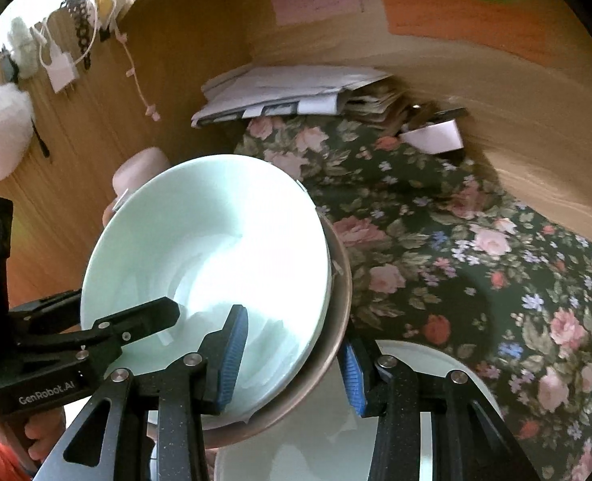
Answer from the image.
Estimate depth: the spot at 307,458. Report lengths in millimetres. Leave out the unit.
128
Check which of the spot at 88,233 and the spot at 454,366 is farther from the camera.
spot at 88,233
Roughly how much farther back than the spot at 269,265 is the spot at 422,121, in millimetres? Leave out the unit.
86
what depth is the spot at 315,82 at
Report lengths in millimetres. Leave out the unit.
238
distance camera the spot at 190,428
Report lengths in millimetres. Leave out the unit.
45
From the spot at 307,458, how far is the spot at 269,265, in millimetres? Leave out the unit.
145
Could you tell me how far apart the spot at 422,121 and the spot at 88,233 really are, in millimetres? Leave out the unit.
457
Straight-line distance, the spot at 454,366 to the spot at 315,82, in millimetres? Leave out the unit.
297
